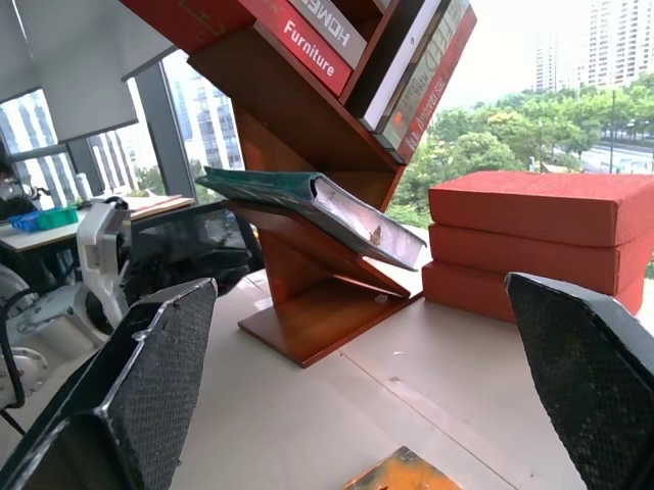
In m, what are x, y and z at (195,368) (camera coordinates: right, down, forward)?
(-0.027, 0.027, 0.087)

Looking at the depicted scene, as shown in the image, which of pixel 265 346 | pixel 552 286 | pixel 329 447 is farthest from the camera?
pixel 265 346

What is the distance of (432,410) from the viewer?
0.351m

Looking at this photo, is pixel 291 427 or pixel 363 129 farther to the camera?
pixel 363 129

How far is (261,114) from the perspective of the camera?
1.722 ft

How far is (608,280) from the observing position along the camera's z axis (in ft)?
1.223

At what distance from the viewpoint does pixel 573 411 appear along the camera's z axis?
7.4cm

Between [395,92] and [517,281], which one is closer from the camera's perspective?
[517,281]

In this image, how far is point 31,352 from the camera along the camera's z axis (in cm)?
34.2

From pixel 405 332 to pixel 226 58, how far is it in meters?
0.371

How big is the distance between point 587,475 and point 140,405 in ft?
0.255

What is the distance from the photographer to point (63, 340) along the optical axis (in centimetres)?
35.6

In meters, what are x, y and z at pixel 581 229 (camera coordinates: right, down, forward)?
(0.249, -0.015, 0.378)

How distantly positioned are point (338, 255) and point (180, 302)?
407 millimetres

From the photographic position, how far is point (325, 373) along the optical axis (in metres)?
0.432

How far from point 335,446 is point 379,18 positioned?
1.438 ft

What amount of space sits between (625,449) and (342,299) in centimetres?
51.5

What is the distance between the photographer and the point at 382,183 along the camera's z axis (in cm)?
50.4

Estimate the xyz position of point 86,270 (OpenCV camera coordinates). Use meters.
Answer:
(-0.203, 0.022, 0.342)

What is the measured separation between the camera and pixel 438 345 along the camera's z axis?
44.1 centimetres

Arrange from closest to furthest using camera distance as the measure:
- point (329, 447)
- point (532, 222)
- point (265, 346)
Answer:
point (329, 447) → point (532, 222) → point (265, 346)

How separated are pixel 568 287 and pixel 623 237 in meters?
0.365

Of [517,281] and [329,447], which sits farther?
[329,447]
